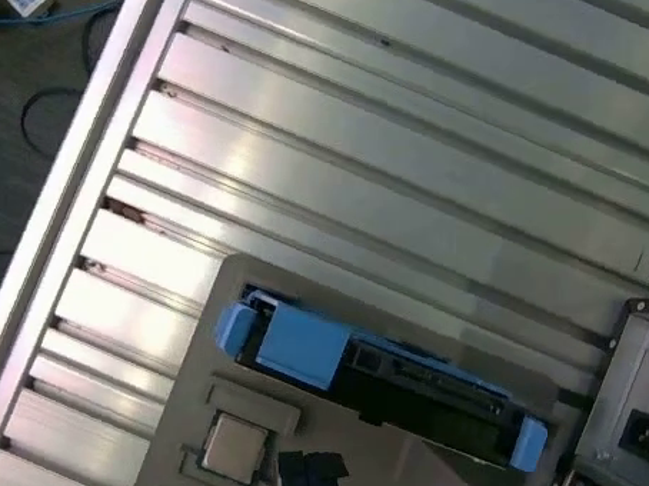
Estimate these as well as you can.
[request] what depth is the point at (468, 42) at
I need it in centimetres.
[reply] 37.2 centimetres from the camera.
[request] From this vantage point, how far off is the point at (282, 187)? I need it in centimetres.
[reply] Depth: 35.4 centimetres.
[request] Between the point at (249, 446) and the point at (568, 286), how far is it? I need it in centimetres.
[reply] I'd say 21.9 centimetres.
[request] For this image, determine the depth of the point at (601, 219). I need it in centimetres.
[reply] It's roughly 37.2 centimetres from the lens.
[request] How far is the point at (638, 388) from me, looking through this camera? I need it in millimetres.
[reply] Estimated at 344 millimetres.
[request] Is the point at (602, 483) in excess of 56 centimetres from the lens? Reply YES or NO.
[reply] NO
